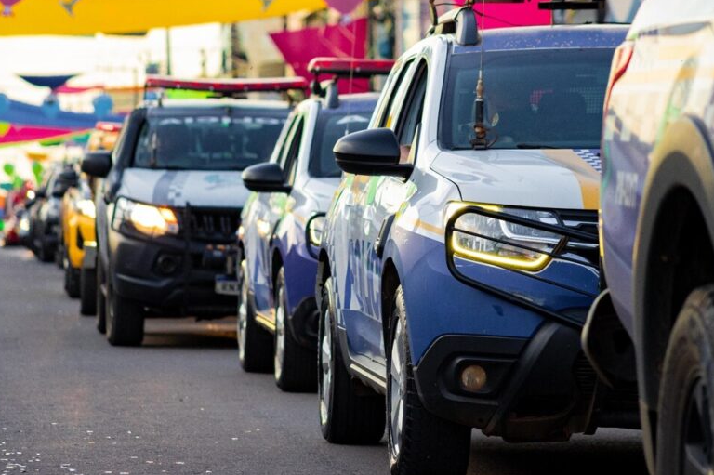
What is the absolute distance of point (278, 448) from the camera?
9.28 metres

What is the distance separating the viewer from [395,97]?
30.2 ft

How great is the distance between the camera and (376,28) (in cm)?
5622

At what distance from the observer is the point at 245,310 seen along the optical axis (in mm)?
13762

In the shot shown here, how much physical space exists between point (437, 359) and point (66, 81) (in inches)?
2033

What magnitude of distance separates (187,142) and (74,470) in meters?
8.81

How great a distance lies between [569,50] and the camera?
28.5ft

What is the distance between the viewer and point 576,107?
8411 mm

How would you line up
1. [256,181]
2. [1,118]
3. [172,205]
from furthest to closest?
[1,118], [172,205], [256,181]

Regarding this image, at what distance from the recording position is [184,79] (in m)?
17.5

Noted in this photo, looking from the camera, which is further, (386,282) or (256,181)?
(256,181)

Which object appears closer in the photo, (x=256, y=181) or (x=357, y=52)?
(x=256, y=181)

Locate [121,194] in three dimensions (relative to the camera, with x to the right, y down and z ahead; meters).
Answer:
(-1.92, -0.35, 16.19)

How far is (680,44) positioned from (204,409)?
6.81 metres

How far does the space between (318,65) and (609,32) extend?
5.01 metres

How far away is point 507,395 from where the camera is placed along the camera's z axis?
23.5ft

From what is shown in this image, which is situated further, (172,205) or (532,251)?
(172,205)

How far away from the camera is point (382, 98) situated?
943 centimetres

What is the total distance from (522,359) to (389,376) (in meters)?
0.98

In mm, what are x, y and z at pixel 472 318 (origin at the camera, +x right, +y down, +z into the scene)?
(419, 293, 7178)

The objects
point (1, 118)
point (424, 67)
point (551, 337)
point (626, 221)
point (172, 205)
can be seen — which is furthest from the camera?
point (1, 118)

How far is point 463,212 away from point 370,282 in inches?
46.6

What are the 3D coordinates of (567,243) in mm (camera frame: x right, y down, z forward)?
(764, 20, 7203)
